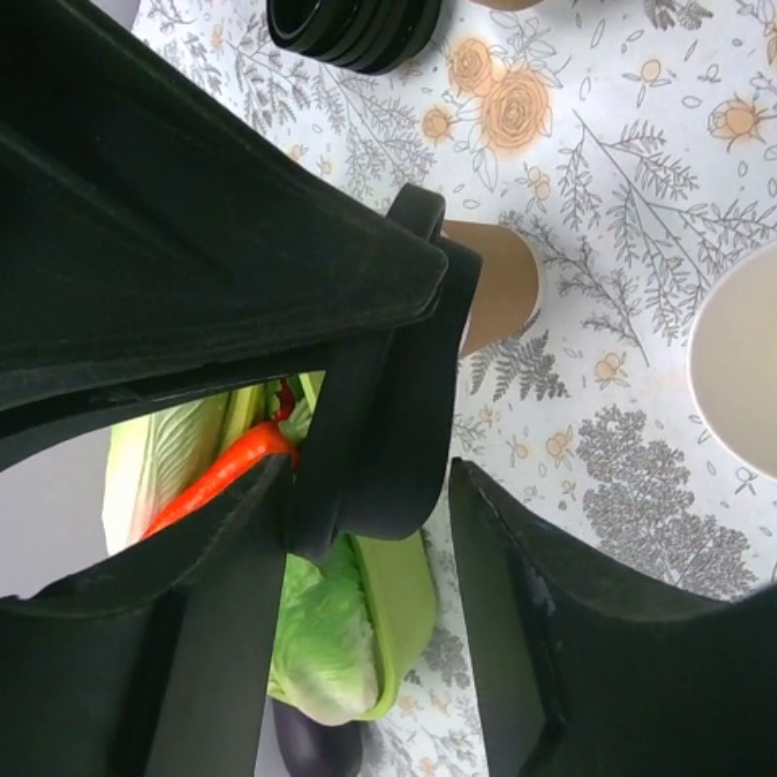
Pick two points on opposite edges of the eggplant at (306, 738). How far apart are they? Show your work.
True size ≈ 7.8 cm
Opposite edges: (277, 738), (361, 738)
Size in the image = 361 - 277 = 84 px
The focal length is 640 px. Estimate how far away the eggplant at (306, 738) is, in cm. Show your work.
Distance from the camera = focal length * true size / size in the image = 640 * 7.8 / 84 = 59.4 cm
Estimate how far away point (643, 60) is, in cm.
30.0
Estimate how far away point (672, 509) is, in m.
0.341
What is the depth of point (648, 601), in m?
0.067
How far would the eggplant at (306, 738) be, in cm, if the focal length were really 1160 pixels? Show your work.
Distance from the camera = focal length * true size / size in the image = 1160 * 7.8 / 84 = 107.7 cm
